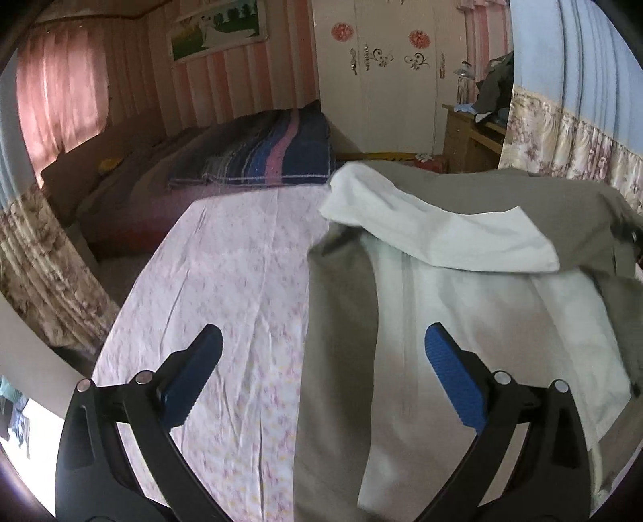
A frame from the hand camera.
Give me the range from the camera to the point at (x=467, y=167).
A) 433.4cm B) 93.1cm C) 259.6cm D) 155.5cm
D
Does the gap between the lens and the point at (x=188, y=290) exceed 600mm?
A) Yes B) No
B
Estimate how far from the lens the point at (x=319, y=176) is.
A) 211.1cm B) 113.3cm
B
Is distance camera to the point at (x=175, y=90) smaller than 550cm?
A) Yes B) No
A
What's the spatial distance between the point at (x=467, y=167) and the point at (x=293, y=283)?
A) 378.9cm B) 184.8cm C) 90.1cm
B
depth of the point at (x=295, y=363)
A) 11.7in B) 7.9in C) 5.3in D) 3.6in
B
